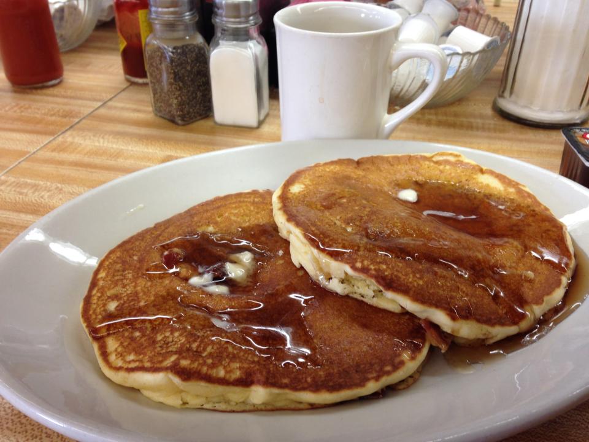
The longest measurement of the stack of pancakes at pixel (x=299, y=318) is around 211 millimetres.
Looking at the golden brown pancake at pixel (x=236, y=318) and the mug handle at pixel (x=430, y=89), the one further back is the mug handle.
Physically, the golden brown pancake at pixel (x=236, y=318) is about 140 millimetres in length.
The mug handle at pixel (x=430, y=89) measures 30 millimetres across.
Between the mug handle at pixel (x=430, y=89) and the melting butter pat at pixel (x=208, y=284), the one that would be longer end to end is the mug handle.
